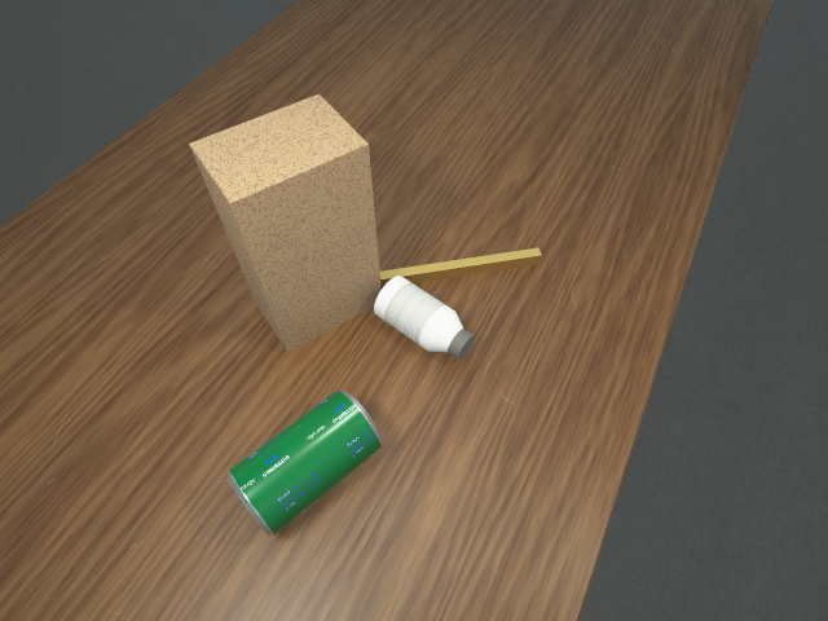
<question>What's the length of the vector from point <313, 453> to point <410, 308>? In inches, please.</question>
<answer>7.0 inches.</answer>
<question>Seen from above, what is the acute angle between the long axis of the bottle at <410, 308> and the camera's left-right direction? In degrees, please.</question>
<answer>39°.</answer>
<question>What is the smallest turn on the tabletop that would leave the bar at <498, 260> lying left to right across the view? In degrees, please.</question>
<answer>11°.</answer>
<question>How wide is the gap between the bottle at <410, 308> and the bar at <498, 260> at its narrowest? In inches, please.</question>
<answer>0.6 inches.</answer>
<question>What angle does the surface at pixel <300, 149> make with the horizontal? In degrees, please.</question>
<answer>0°.</answer>
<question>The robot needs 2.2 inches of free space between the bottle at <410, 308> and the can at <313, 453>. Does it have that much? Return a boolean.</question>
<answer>True</answer>
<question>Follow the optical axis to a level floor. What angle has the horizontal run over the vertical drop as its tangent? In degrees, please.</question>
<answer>35°.</answer>
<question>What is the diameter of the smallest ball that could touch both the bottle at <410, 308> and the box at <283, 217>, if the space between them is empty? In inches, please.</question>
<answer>0.5 inches.</answer>
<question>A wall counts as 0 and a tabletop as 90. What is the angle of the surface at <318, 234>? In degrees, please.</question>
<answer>0°.</answer>
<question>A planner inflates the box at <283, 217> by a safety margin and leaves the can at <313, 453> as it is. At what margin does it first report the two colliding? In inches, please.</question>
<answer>3.4 inches.</answer>
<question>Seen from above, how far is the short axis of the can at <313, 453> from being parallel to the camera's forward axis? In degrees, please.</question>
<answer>41°.</answer>
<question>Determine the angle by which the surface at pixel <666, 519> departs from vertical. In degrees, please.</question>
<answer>90°.</answer>
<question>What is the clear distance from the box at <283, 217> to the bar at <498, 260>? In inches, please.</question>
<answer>0.2 inches.</answer>
